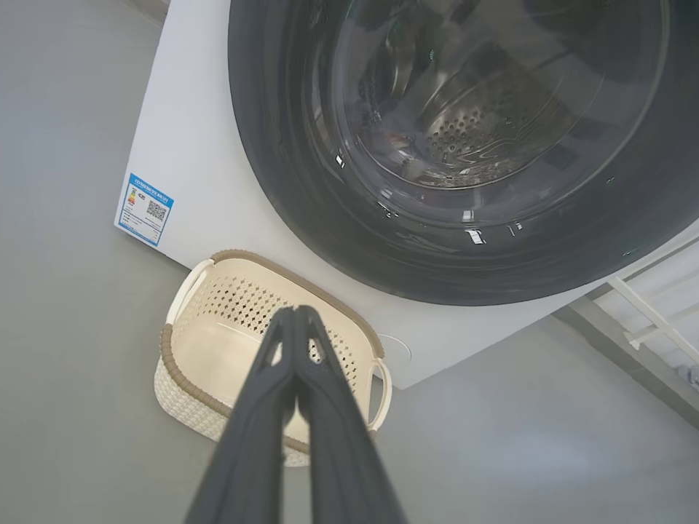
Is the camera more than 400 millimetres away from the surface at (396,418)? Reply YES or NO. YES
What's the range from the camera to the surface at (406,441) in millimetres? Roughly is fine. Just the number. 617
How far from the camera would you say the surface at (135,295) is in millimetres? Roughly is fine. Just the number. 472
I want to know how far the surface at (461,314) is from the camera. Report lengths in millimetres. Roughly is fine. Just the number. 519
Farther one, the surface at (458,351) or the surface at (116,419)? surface at (458,351)
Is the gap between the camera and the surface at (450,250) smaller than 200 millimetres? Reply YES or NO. NO
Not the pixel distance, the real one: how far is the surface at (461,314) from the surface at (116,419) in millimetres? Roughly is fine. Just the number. 456
